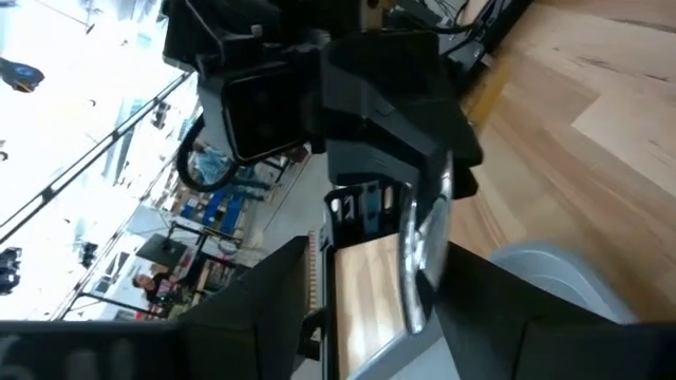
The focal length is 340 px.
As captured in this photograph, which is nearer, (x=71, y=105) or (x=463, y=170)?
(x=463, y=170)

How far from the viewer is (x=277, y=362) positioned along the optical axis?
0.071 m

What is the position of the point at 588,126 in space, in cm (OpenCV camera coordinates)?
(21.2, -5.7, 28.9)

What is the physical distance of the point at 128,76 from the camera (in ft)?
14.479

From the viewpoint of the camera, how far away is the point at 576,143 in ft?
0.963

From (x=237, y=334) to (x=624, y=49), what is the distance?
379mm

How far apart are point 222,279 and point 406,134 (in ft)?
14.160

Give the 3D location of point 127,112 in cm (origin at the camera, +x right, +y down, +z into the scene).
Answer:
(-282.3, -106.7, 448.8)

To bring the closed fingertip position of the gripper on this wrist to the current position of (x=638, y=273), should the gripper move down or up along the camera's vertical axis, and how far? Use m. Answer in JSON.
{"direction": "down", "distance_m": 0.032}

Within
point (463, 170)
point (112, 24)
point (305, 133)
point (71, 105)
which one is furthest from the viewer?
point (112, 24)

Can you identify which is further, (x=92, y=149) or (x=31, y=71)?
(x=92, y=149)

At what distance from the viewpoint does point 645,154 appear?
239 millimetres

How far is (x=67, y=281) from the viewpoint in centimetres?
359.5

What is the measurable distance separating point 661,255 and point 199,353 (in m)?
0.273

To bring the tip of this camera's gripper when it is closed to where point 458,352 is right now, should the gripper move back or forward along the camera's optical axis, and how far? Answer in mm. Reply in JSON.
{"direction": "back", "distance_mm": 26}

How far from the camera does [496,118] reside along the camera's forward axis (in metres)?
0.401

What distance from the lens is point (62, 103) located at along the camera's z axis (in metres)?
3.633

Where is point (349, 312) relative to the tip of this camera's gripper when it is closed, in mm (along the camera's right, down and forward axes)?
(3, 165, 414)

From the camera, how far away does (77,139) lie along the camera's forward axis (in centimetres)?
386.0

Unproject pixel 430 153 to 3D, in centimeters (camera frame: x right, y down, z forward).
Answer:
(3.4, -1.5, 12.9)

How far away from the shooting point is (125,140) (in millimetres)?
4400

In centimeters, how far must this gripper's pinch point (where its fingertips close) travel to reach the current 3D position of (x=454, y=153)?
4.7

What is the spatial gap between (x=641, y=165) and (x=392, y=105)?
0.705ft

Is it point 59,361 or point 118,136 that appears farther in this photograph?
point 118,136

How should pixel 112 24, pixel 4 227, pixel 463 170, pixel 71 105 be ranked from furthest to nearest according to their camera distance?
1. pixel 112 24
2. pixel 71 105
3. pixel 4 227
4. pixel 463 170

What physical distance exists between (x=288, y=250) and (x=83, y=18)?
4.823 m
